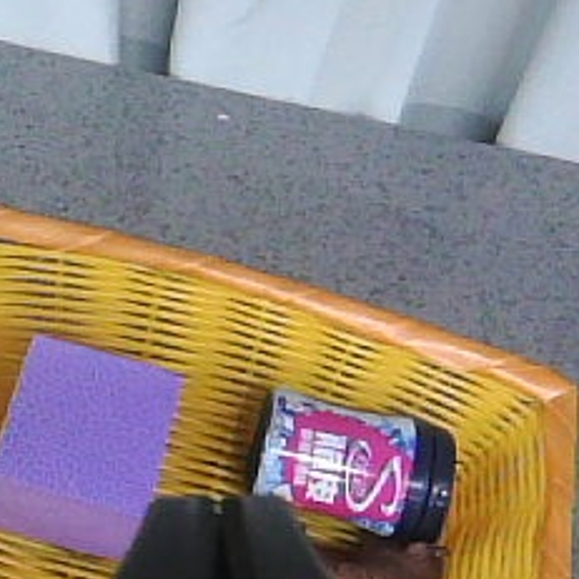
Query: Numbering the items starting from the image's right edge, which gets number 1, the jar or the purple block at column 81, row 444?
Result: The jar.
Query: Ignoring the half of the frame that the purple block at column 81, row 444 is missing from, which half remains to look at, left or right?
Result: Left.
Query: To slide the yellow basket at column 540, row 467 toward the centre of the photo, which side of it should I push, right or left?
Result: Right.
